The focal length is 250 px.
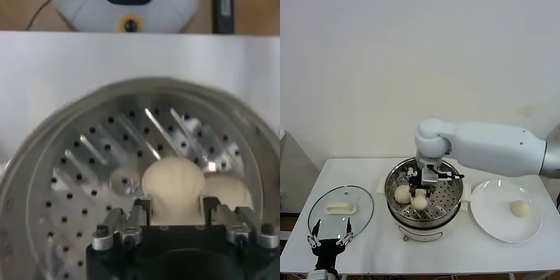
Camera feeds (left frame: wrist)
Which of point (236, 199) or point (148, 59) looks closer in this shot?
point (236, 199)

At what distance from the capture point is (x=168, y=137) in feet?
0.951

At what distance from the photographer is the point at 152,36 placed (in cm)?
42.7

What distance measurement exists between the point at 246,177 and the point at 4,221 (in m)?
0.264

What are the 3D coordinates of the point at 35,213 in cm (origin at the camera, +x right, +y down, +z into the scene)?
(-11.5, 8.3, 28.9)

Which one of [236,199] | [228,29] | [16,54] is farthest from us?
[228,29]

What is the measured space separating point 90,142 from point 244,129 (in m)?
0.175

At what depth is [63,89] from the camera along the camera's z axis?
1.385ft

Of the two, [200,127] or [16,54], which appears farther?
[16,54]

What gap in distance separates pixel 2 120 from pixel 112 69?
193mm

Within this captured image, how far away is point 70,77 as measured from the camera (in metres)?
0.422

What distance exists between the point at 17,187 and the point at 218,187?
209mm

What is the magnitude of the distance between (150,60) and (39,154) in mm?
250

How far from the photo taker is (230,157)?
0.980 ft

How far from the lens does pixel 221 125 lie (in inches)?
11.50

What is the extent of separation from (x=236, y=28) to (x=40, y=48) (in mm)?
1040

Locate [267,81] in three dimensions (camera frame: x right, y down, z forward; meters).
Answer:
(0.238, -0.110, 0.447)

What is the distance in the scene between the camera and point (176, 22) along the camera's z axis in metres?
0.914

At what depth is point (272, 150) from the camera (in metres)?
0.242

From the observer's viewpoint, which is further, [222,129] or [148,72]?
[148,72]

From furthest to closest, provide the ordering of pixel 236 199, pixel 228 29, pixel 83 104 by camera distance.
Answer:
pixel 228 29, pixel 236 199, pixel 83 104

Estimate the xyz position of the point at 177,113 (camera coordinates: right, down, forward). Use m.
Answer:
(0.044, -0.030, 0.288)

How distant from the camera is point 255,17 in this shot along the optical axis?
1162mm
